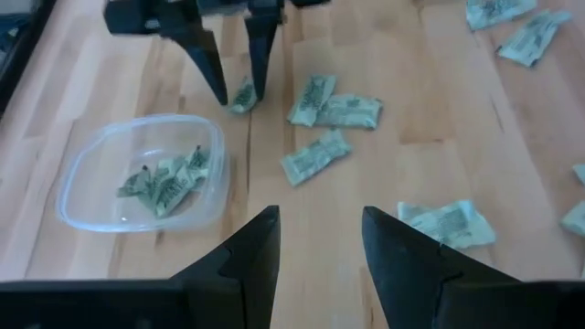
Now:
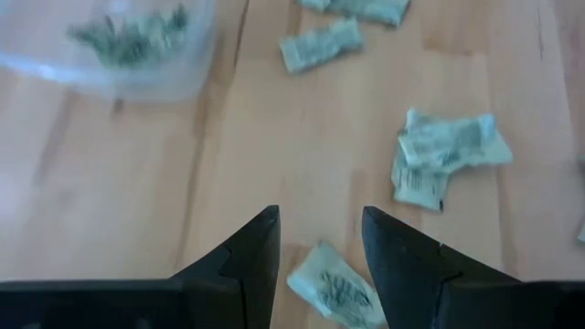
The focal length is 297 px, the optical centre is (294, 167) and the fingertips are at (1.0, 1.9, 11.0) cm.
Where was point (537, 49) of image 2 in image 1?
[497, 127]
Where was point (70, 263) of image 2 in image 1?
out of view
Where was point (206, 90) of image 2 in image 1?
[228, 209]
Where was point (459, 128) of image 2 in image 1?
[444, 214]
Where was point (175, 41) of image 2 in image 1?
[199, 176]
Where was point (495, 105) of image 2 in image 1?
[473, 185]
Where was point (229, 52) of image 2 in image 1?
[242, 177]
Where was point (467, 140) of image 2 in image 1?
[453, 224]
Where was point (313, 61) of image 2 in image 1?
[310, 172]
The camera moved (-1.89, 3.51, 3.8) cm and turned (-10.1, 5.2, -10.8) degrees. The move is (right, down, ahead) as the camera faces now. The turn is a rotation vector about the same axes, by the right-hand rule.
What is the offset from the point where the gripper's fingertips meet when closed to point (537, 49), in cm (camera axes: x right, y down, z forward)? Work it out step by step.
Match in image 1: (497, 127)
Lens distortion: small
Without the rotation = (497, 127) rotated by (10.1, -5.2, 10.8) degrees = (473, 112)
Disparity in x = 473 − 537 = -64 px
Pixels from centre = 473 − 294 = 179 px
Depth = (focal length × move right − pixels from centre × move ahead) / disparity = (297 × (-1.89) − 179 × 3.8) / (-64) = (-561.33 − 680.2) / (-64) = -1241.53 / (-64) = 19.4 cm
Right of the camera ≈ 16.0 cm
Down from the camera ≈ -7.8 cm
From the fingertips = (right, down, depth) − fingertips = (16.0, -7.8, 19.4) − (1.0, 1.9, 11.0) = (15.0, -9.7, 8.4) cm
If I closed now, would that point be between the fingertips? no
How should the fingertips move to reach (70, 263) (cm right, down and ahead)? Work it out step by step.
Match in image 1: out of view, so can't triangulate
Depth ≈ 18.2 cm
Right of the camera ≈ -13.9 cm
Down from the camera ≈ 6.0 cm
From the fingertips = (right, down, depth) − fingertips = (-13.9, 6.0, 18.2) − (1.0, 1.9, 11.0) = (-14.9, 4.1, 7.2) cm
If I closed now, would that point be between the fingertips? no
